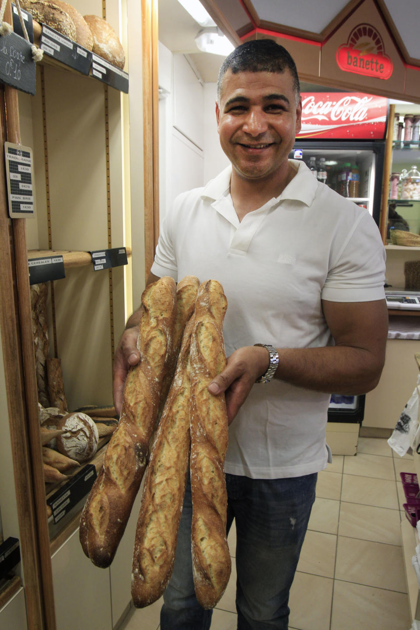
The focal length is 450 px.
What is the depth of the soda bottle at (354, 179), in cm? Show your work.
Edges: (355, 165), (353, 198)
Physical size ≈ 26.5 cm
Size in the image = √((355 - 353)² + (198 - 165)²) = 33 px
Distance from the camera = focal length × physical size / size in the image = 450 × 26.5 / 33 = 361.4 cm
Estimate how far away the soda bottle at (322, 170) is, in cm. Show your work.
Edges: (322, 157), (322, 182)
Physical size ≈ 20.9 cm
Size in the image = 182 - 157 = 25 px
Distance from the camera = focal length × physical size / size in the image = 450 × 20.9 / 25 = 376.2 cm
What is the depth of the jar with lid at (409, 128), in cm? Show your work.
Edges: (409, 114), (407, 141)
Physical size ≈ 21.6 cm
Size in the image = √((409 - 407)² + (141 - 114)²) = 27 px
Distance from the camera = focal length × physical size / size in the image = 450 × 21.6 / 27 = 360.0 cm
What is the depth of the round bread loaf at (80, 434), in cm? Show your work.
Edges: (79, 412), (79, 463)
Physical size ≈ 17.7 cm
Size in the image = 463 - 412 = 51 px
Distance from the camera = focal length × physical size / size in the image = 450 × 17.7 / 51 = 156.2 cm
